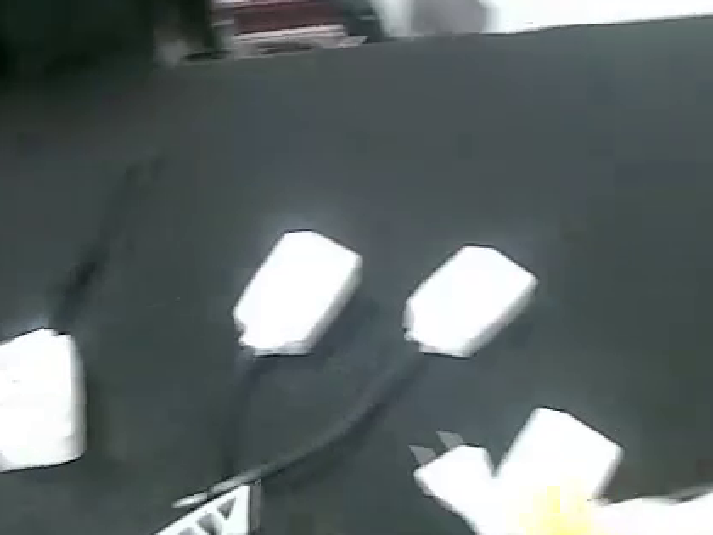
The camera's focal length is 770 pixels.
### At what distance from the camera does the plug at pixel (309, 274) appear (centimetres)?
32.0 centimetres.

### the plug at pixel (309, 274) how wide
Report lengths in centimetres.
3.7 centimetres.

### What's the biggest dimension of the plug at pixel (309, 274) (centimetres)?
6.0 centimetres.

